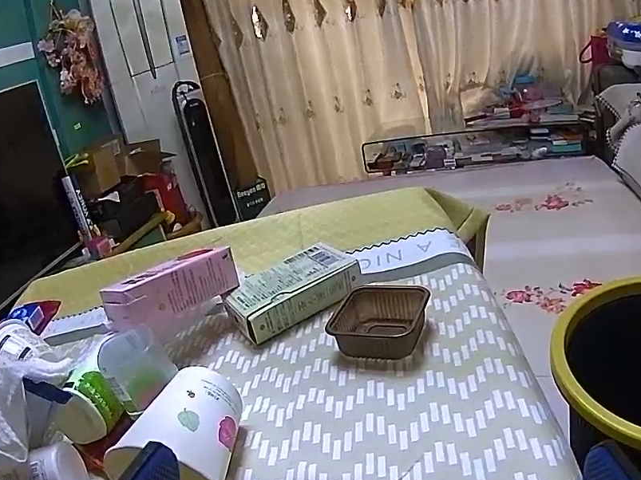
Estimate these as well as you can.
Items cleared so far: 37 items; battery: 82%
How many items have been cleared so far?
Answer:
37 items
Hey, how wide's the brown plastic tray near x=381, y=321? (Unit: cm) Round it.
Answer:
8 cm
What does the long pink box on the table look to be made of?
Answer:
Thin cardboard
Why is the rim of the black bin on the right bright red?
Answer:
The rim of the black bin is yellow, not red.
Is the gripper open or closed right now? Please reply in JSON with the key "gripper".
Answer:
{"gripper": "open"}
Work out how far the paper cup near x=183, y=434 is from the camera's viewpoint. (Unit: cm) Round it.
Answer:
26 cm
